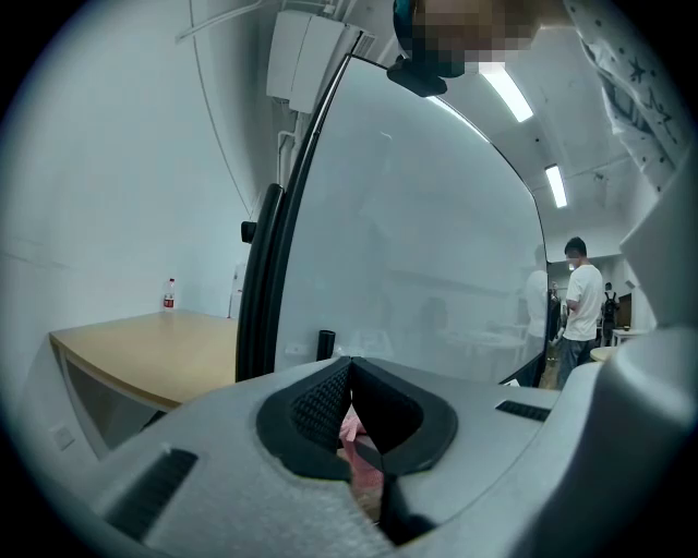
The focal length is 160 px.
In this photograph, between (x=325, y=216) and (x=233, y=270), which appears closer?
(x=325, y=216)

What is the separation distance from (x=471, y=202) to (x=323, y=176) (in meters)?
0.322

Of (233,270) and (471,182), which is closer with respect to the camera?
(471,182)

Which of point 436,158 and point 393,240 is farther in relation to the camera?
point 436,158

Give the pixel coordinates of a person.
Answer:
(580, 301)

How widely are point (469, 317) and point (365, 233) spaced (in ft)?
0.790

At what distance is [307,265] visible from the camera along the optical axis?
17.7 centimetres

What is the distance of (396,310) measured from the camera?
0.685ft

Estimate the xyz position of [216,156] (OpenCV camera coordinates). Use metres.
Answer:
(-1.111, -1.012, 0.963)

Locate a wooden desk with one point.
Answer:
(153,354)

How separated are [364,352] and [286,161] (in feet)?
8.495

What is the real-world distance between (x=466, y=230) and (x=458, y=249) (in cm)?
5.3

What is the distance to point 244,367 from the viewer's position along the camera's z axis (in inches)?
5.31

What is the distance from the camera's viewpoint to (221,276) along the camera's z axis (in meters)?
1.645

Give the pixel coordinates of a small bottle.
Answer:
(170, 293)

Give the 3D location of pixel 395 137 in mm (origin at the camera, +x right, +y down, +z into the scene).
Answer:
(84, -256, 243)

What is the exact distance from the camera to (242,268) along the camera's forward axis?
211.0cm

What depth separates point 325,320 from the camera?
0.584 ft

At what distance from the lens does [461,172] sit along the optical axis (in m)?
0.301

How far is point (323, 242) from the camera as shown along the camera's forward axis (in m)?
0.185
